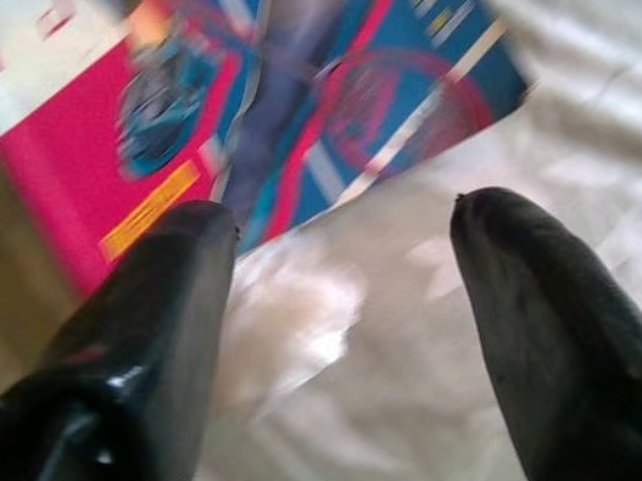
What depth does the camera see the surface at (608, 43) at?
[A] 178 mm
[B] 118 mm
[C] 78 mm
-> A
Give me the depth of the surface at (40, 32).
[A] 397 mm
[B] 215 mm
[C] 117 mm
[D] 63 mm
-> C
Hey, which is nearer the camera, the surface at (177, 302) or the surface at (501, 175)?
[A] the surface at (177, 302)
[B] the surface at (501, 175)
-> A
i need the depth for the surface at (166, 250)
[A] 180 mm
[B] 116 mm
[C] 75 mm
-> C
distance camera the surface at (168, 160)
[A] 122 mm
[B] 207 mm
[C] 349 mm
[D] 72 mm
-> A
